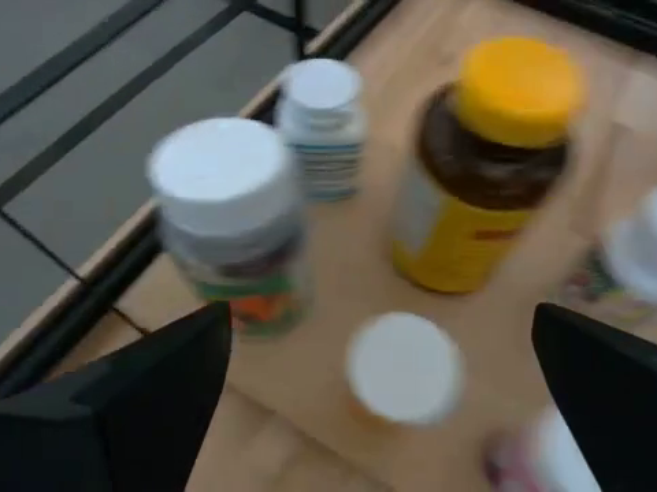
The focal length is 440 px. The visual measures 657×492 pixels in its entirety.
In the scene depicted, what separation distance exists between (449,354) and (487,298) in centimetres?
9.6

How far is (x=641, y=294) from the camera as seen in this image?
201mm

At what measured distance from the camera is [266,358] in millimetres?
246

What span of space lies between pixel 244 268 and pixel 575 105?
139mm

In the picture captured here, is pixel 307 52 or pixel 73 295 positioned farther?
pixel 307 52

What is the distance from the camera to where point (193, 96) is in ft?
5.187

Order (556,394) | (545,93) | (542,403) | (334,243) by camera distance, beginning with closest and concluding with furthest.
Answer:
1. (556,394)
2. (545,93)
3. (542,403)
4. (334,243)

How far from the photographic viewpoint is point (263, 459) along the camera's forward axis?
0.861ft

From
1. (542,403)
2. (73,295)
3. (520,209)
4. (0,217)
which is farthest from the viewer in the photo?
(0,217)

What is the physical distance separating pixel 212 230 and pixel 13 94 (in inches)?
71.97

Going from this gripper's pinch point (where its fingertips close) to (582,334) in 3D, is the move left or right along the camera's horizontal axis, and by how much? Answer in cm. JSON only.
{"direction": "right", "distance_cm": 3.5}

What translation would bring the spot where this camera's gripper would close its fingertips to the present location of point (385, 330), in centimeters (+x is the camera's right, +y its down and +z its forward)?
(0.8, 1.5, 7.7)

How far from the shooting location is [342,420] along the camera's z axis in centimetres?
23.0

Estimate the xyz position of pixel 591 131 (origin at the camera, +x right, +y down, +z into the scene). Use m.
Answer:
(0.236, -0.102, 0.383)

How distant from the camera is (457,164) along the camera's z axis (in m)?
0.180

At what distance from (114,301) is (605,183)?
1.276 ft

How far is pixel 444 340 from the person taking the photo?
181 millimetres

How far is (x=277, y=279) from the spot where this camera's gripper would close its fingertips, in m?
0.090

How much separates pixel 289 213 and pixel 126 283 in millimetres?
183

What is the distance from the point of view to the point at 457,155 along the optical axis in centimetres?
17.9

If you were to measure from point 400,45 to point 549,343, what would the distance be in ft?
1.326

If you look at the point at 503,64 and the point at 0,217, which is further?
the point at 0,217

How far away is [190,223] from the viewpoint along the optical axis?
0.169 m

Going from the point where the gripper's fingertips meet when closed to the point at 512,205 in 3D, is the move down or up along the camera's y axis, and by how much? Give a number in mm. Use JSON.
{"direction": "up", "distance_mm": 37}

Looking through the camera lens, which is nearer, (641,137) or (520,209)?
(520,209)

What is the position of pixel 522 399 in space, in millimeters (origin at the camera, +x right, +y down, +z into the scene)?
(105, 83, 233)

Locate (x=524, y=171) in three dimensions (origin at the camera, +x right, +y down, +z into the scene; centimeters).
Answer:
(7.9, -3.0, 17.3)
